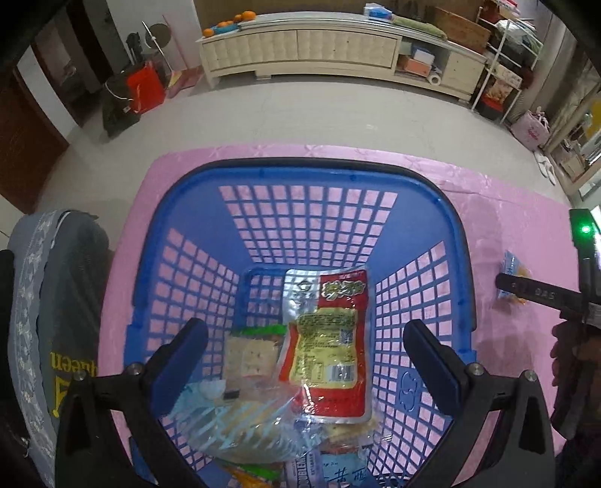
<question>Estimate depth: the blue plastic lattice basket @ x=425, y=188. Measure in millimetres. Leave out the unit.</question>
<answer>114</answer>
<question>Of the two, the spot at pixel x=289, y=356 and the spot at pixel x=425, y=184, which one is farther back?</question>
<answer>spot at pixel x=289, y=356</answer>
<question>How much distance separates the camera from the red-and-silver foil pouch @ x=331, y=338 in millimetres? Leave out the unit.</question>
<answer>178</answer>
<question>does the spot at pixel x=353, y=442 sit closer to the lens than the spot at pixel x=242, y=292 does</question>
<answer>yes</answer>
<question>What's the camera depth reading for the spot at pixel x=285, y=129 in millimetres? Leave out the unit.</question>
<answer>911</answer>
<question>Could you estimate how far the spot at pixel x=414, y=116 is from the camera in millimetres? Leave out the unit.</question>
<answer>947</answer>
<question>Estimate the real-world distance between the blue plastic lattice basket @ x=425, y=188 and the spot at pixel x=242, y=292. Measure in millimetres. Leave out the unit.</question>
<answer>182</answer>
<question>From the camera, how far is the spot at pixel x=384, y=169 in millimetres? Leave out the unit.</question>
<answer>115</answer>
